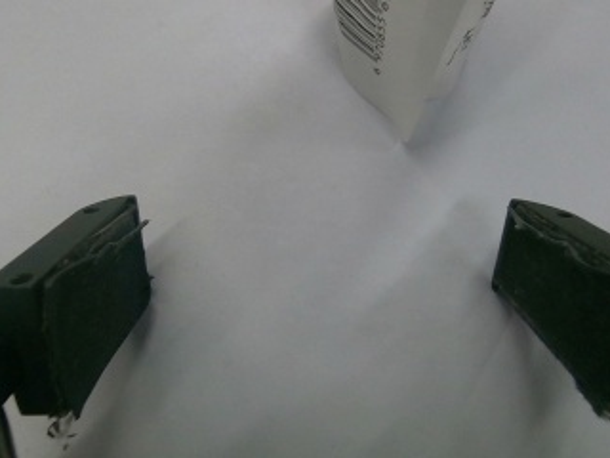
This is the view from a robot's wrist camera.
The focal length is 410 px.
From the viewpoint of this photo, the spot at pixel (546, 136) is twelve centimetres away.
In camera coordinates, the spot at pixel (458, 184) has a depth of eleven centimetres.
Measured from the camera, the spot at pixel (42, 195) is ten centimetres away.
The spot at pixel (469, 394) lies at roughly nine centimetres from the camera.
The spot at pixel (469, 132) has a depth from the camera of twelve centimetres.
The depth of the spot at pixel (290, 394) is nine centimetres.
Relative to the camera, the spot at pixel (326, 403) sits at a depth of nine centimetres.
